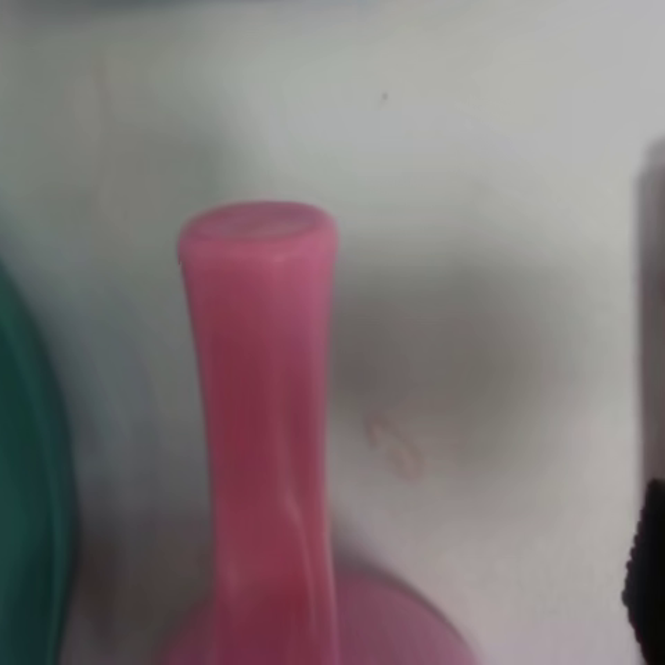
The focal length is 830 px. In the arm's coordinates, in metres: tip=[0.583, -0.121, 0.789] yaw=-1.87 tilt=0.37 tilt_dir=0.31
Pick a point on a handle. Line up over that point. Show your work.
Handle: pixel (262, 416)
Spot straight below the gripper: (298, 551)
Error right in the image ≈ -0.002 m
Error up in the image ≈ 0.022 m
Image right, in the arm's axes = (cos(yaw), sin(yaw)) = (cos(-1.87), sin(-1.87)) = (-0.295, -0.956)
Image up, in the arm's axes = (-sin(yaw), cos(yaw)) = (0.956, -0.295)
Move = error right · image right + error up · image up = -0.002 · (-0.295, -0.956) + 0.022 · (0.956, -0.295) = (0.022, -0.005) m
Target = tip + move = (0.583, -0.121) + (0.022, -0.005) = (0.605, -0.126) m
Length of the move = √(0.022² + (-0.005)²) = 0.023 m
Lined up to begin with (within 0.02 m)? 0.023 ≥ 0.02, so no
